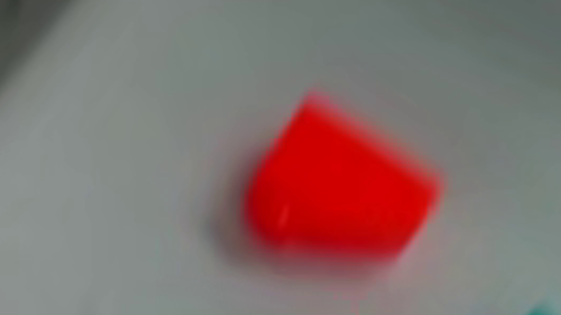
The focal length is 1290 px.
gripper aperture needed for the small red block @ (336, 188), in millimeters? approx. 31 mm
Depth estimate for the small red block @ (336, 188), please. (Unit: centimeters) approx. 24.1 cm
